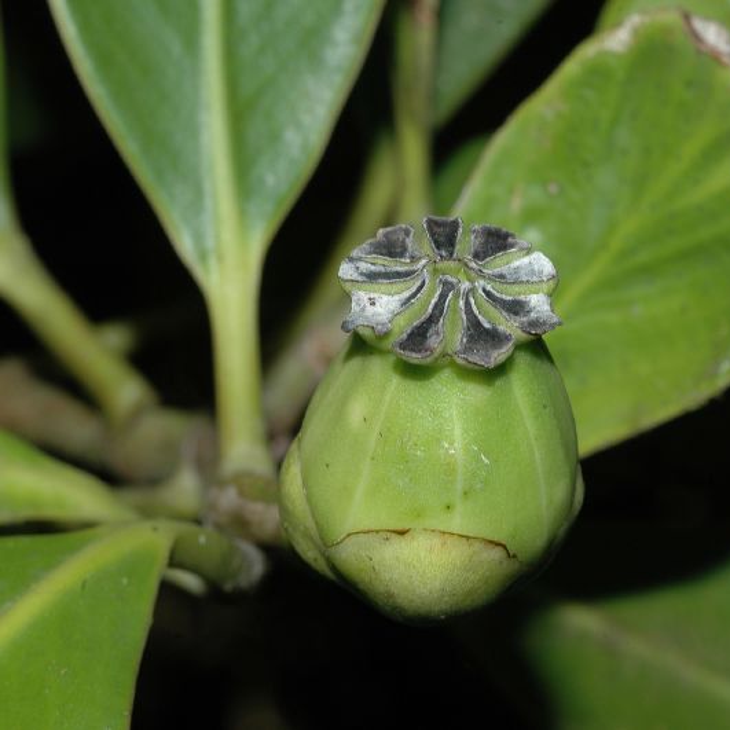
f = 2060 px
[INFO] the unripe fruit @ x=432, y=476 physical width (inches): 1
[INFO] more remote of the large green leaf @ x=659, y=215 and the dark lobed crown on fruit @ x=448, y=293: large green leaf
